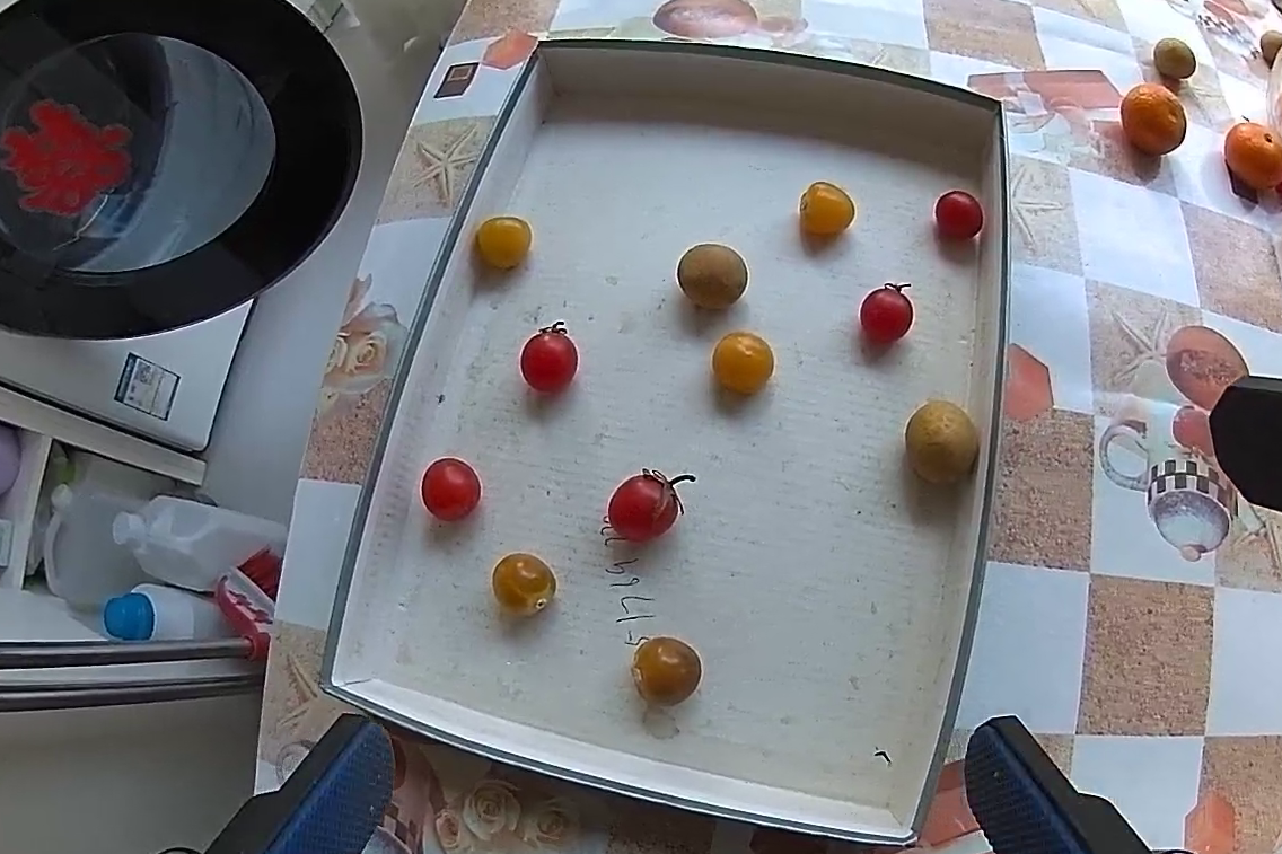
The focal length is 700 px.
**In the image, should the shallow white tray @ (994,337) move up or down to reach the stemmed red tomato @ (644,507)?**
down

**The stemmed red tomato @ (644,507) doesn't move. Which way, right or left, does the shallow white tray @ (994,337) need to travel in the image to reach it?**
left

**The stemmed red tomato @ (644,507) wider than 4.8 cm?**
Nope

